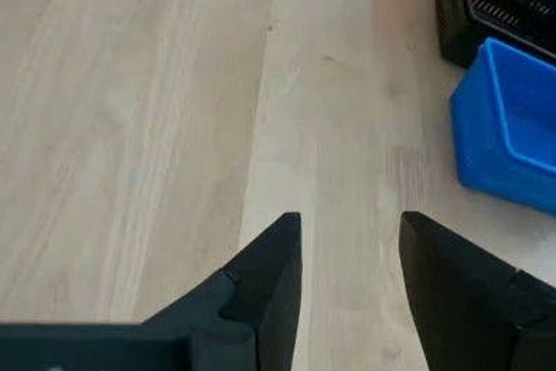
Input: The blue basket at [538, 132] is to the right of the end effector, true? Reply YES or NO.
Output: YES.
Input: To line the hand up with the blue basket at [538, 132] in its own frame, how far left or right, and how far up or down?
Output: Right by 202mm; down by 77mm.
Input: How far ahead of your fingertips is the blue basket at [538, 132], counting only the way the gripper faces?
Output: ~307mm.
